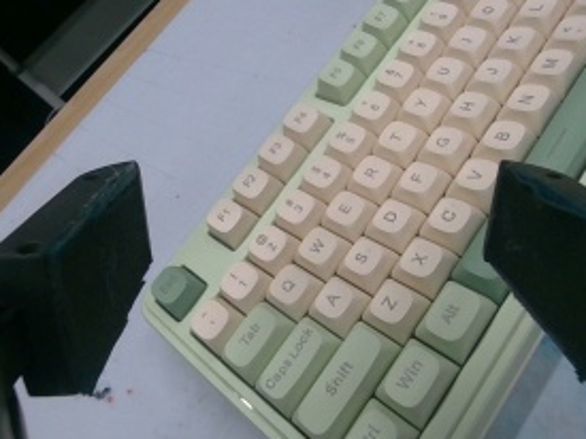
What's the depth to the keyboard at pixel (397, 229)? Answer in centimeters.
The range from the camera to the keyboard at pixel (397, 229) is 16.9 centimeters.
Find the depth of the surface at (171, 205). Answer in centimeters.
Along the camera's viewing axis, the surface at (171, 205) is 28.3 centimeters out.
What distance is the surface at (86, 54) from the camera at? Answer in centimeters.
The surface at (86, 54) lies at roughly 154.1 centimeters from the camera.
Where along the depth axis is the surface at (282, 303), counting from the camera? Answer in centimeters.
The surface at (282, 303) has a depth from the camera of 17.5 centimeters.
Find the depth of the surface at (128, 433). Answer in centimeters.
From where the picture was taken, the surface at (128, 433) is about 21.1 centimeters away.
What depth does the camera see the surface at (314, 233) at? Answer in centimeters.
From where the picture was taken, the surface at (314, 233) is about 18.4 centimeters away.
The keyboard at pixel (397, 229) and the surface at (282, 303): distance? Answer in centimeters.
distance from the keyboard at pixel (397, 229) to the surface at (282, 303) is roughly 5.1 centimeters
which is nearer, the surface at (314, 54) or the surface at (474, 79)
Comparing the surface at (314, 54) and the surface at (474, 79), the smaller distance from the camera belongs to the surface at (474, 79).
